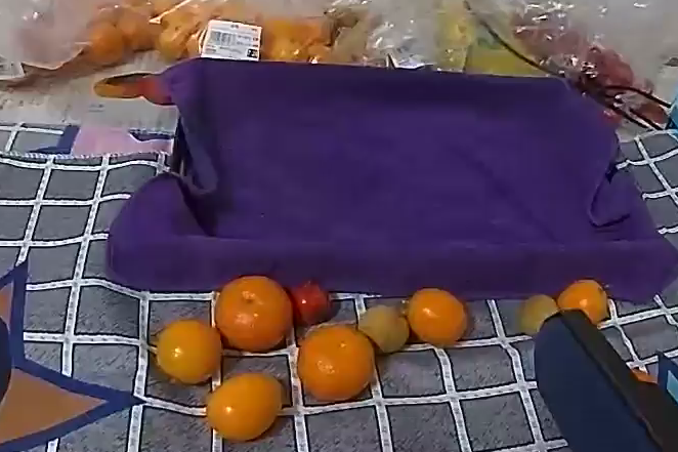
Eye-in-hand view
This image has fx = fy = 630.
Prompt: Which lies at the greater depth: the purple cloth at column 345, row 178 or the small smooth oval orange fruit at column 334, row 354?
Response: the purple cloth

Prompt: is the small smooth oval orange fruit at column 334, row 354 thinner than 3 in across
Yes or no?
Response: yes

